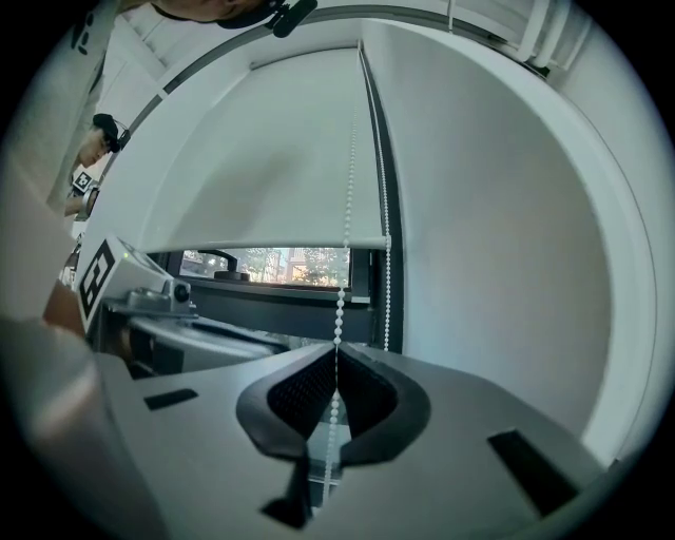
- Which one is closer up, the surface at <252, 365> or the surface at <369, 314>? Answer in a sentence.
- It looks like the surface at <252, 365> is nearer.
- Can you measure the surface at <360, 247> to the surface at <369, 314> (millimeters)? Answer in a sentence.
- The distance is about 125 mm.
- how far is the surface at <364, 285> from the surface at <252, 365> in real life
I need it in millimeters. Answer in a sentence.
- It's about 225 mm.
- From this vantage point, how far off is the surface at <364, 285> (millimeters)? Tell me briefly.
- 272 mm from the camera.
- What's the z-distance of the surface at <360, 247> from the camera (millimeters)? Tell me briefly.
- 238 mm or so.
- I'm wondering how far the surface at <355, 340> is from the surface at <378, 315>. I need it in millimeters. Tell me briefly.
- About 61 mm apart.
- What's the depth to the surface at <378, 315> (millimeters)? Answer in a sentence.
- The depth is 262 mm.
